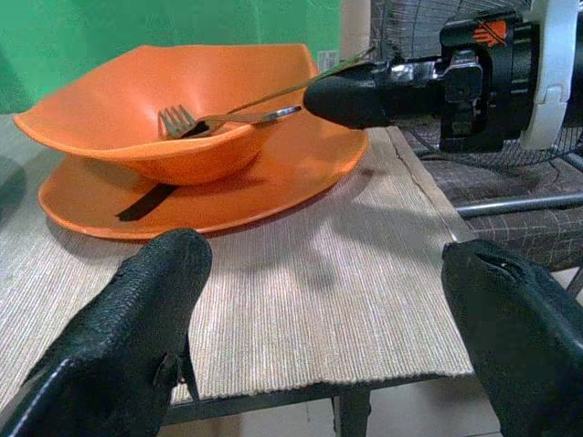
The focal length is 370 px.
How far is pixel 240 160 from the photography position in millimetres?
228

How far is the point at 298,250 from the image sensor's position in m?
0.196

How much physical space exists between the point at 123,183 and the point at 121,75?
0.321 feet

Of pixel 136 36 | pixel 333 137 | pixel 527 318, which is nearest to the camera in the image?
pixel 527 318

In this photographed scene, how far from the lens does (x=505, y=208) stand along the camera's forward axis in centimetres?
56.9

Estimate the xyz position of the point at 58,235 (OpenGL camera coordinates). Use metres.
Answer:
(-0.141, -0.010, -0.223)

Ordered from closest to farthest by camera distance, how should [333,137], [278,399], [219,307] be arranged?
[278,399] → [219,307] → [333,137]

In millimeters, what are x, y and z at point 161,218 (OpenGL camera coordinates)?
(-75, 0, -213)

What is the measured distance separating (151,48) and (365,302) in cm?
26.2

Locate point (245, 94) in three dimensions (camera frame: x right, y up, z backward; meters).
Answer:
(-0.037, 0.098, -0.292)

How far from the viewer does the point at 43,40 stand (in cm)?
35.0

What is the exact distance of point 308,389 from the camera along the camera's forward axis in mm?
141

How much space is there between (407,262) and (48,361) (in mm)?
157

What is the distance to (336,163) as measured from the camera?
0.238 metres

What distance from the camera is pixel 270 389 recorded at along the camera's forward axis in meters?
0.141

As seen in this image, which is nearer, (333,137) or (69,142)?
(69,142)

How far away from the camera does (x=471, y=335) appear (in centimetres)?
8.6

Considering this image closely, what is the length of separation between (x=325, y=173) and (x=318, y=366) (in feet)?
0.407

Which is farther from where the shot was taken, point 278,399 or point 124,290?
point 278,399

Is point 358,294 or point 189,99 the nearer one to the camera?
point 358,294

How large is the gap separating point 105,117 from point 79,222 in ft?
0.312

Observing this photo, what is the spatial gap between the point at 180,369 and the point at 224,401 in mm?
64

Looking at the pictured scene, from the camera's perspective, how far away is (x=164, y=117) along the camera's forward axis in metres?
0.289
